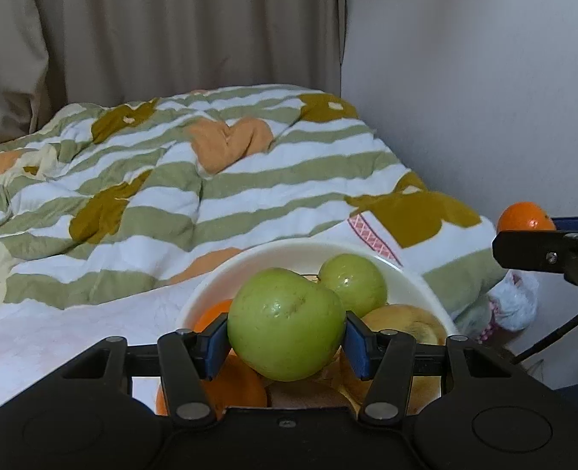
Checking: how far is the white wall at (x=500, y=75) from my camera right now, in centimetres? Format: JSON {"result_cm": 52.8}
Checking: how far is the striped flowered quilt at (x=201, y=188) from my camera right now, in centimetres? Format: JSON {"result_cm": 66.8}
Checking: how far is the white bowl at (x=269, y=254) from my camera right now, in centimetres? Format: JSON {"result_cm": 25.7}
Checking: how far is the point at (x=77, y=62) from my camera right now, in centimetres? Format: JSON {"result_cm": 85.8}
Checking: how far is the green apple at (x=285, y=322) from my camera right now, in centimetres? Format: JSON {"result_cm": 11.8}
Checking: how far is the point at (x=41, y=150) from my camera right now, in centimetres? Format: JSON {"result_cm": 73.2}
